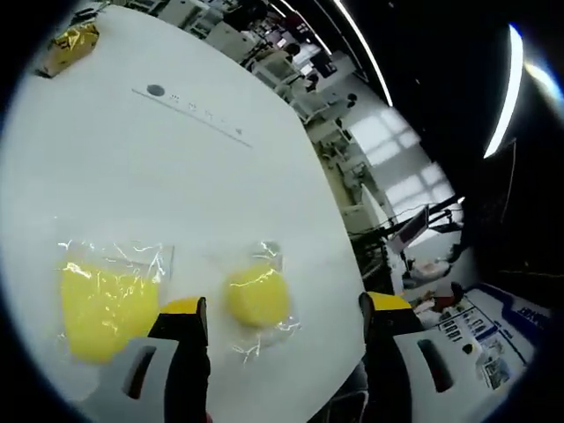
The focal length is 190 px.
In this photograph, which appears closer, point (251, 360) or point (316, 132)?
point (251, 360)

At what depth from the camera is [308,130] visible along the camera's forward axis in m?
3.623

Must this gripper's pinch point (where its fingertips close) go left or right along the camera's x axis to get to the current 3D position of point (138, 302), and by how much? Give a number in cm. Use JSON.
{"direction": "left", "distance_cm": 10.6}

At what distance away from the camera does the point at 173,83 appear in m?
0.270

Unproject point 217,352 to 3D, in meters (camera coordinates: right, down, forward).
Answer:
(-0.075, 0.155, 0.151)

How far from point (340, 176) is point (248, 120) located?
4688mm

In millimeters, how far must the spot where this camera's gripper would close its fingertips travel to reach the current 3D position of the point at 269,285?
96

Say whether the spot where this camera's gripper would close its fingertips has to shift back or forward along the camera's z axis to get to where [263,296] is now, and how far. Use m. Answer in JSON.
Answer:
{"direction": "forward", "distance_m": 0.071}

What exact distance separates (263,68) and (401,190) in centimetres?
397.1

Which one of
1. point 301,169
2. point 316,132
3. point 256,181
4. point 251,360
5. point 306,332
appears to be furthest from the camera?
point 316,132

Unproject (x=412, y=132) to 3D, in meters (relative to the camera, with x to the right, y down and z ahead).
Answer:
(3.442, -2.140, 3.850)

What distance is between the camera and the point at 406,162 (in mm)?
3917

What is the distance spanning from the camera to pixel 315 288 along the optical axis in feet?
1.164

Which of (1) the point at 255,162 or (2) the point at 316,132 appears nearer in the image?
(1) the point at 255,162

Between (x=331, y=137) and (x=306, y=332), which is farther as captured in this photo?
(x=331, y=137)

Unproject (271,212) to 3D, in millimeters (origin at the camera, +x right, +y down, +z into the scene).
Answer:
(-26, 2, 354)

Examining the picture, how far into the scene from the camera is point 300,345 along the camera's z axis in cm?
24.8

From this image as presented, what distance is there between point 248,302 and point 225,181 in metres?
0.192

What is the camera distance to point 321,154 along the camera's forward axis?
166.30 inches

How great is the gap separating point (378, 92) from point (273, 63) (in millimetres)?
4370

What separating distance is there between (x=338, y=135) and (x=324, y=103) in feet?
5.655

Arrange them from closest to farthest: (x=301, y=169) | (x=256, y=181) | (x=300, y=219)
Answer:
(x=256, y=181), (x=300, y=219), (x=301, y=169)

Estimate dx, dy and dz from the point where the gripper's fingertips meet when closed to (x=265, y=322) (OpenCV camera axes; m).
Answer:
(-0.020, 0.074, 0.059)

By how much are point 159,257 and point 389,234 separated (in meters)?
0.916

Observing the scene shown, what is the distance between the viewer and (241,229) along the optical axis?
27.4 cm

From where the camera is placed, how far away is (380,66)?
3.099 m

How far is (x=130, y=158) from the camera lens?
165 mm
